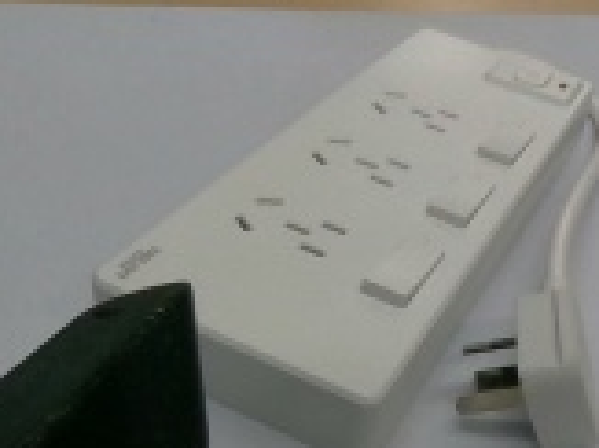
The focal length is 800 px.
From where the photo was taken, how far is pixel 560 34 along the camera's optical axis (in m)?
0.441

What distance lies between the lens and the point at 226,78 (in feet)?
1.219

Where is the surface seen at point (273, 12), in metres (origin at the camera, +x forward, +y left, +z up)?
(0.429, 0.011, 0.109)

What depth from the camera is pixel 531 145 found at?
0.966 feet

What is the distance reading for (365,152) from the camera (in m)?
0.282

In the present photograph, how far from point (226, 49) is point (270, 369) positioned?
22.4 cm

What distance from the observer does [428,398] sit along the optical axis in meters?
0.226

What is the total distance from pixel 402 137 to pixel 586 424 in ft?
0.428

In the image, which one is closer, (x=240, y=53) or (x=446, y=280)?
(x=446, y=280)

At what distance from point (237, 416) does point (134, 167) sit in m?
0.125

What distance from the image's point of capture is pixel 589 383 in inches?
8.08

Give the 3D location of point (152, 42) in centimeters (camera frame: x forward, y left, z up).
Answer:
(39.4, 6.5, 8.3)

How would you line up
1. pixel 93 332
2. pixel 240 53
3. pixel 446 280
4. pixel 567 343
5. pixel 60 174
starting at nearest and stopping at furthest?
pixel 93 332
pixel 567 343
pixel 446 280
pixel 60 174
pixel 240 53

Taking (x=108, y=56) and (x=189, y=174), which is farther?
(x=108, y=56)

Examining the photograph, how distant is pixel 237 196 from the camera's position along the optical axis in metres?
0.257

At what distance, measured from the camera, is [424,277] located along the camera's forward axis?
8.96 inches

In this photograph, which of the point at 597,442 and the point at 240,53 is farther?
the point at 240,53

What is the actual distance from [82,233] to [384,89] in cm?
12.3

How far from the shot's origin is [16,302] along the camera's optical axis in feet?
0.835

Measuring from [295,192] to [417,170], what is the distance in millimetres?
44

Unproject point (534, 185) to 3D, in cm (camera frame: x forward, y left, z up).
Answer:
(28.5, -8.6, 1.4)

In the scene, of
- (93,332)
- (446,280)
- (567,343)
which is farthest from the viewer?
(446,280)

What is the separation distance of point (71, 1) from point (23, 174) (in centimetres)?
19.9
